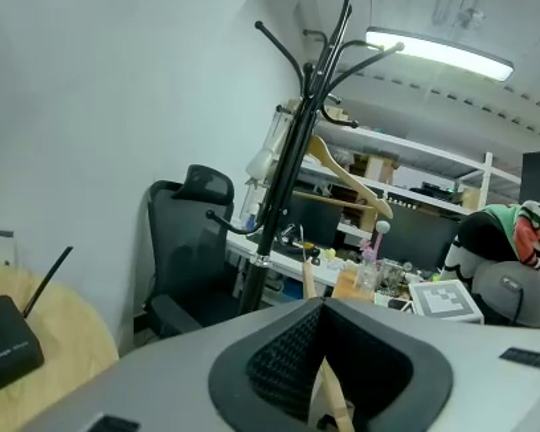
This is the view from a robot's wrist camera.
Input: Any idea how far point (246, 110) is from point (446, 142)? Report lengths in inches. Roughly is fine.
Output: 101 in
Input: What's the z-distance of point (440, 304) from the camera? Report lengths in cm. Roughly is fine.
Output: 15 cm
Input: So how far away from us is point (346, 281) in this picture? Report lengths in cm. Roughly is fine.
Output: 105 cm
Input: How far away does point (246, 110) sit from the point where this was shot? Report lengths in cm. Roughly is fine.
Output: 135 cm
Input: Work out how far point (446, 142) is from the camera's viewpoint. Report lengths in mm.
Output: 1869 mm
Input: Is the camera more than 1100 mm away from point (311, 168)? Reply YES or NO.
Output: YES
